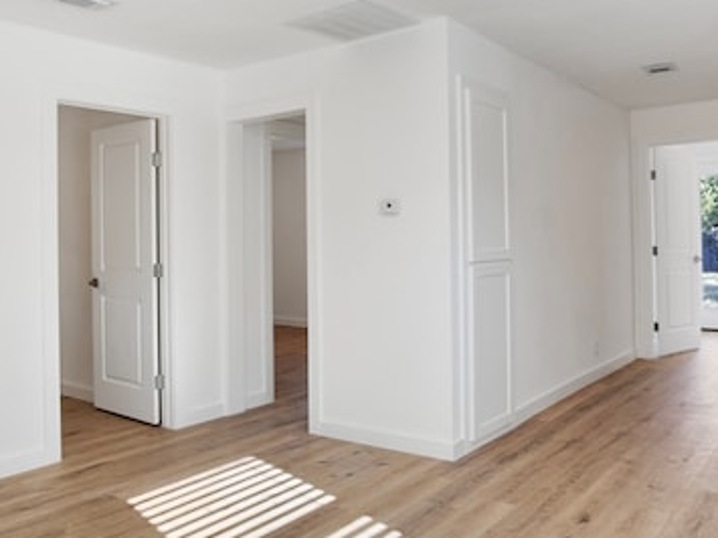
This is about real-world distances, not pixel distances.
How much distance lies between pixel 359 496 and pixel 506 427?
4.58 feet

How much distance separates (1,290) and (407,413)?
7.68ft

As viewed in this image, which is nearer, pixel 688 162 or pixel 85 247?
pixel 85 247

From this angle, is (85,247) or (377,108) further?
(85,247)

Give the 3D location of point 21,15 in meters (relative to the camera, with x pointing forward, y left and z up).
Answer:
(3.72, 1.78, 1.34)

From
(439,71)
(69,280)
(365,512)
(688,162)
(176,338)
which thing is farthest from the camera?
(688,162)

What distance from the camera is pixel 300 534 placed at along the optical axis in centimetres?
301

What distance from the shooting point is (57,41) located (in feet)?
13.3

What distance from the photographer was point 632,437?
4315 mm

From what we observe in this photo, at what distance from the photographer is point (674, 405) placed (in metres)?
5.10

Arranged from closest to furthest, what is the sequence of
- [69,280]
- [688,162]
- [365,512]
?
[365,512], [69,280], [688,162]

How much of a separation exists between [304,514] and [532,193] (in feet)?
9.31

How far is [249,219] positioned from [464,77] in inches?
77.9

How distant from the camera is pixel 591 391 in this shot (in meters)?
5.60

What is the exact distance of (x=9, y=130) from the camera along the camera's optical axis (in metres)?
3.84

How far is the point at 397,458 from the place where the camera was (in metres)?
4.02

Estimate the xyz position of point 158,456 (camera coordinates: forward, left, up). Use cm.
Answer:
(419, 117, -110)

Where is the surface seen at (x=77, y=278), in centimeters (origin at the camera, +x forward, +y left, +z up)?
(569, 225, -7)

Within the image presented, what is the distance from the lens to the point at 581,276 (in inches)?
228

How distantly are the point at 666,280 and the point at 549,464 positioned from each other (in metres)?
4.03

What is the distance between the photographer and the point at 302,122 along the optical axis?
6.07 meters

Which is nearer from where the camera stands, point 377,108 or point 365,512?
point 365,512

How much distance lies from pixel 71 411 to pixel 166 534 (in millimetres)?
2609
